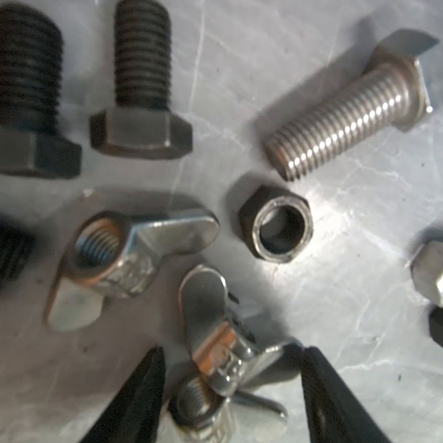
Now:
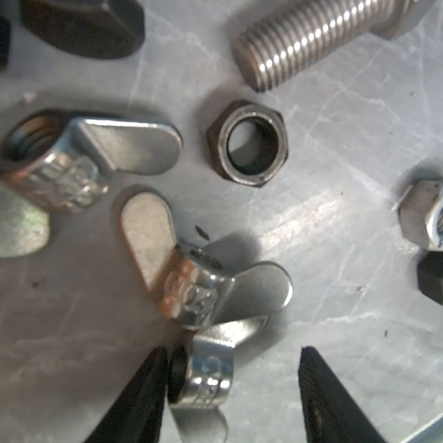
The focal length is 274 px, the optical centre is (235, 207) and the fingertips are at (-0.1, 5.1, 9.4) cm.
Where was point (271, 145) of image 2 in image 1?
[297, 225]
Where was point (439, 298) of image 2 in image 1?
out of view
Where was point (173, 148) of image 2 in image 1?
[212, 232]
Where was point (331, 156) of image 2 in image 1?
[349, 224]
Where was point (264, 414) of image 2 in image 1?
out of view
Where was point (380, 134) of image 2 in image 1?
[394, 201]
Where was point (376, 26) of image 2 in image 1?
[393, 121]
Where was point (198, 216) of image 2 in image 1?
[229, 283]
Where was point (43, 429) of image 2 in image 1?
out of view
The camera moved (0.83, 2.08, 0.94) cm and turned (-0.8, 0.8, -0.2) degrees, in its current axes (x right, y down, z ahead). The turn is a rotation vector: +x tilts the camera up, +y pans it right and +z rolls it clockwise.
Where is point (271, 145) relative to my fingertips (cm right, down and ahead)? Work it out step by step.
Same point in image 1: (297, 225)
Lens distortion: small
Corrected for the turn = (297, 225) rotated by (0.8, -0.8, 0.2) degrees = (293, 221)
Parallax in y = 221 − 145 = 76 px
Pixels from centre = 221 − 207 = 14 px
Depth = (focal length × move down − pixels from centre × move ahead) ÷ parallax = (274 × 2.08 − 14 × 0.94) ÷ 76 = (569.92 − 13.16) ÷ 76 = 556.76 ÷ 76 = 7.3 cm
Right of the camera ≈ 1.0 cm
Down from the camera ≈ -1.5 cm
Offset = (right, down, depth) − fingertips = (1.0, -1.5, 7.3) − (-0.1, 5.1, 9.4) = (1.1, -6.6, -2.1) cm
Between the fingers? no
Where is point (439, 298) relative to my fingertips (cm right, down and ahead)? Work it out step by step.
Same point in image 1: out of view, so can't triangulate
Depth by eye ≈ 11.0 cm
Right of the camera ≈ 8.2 cm
Down from the camera ≈ 3.4 cm
Offset = (right, down, depth) − fingertips = (8.2, 3.4, 11.0) − (-0.1, 5.1, 9.4) = (8.3, -1.7, 1.6) cm
Between the fingers? no
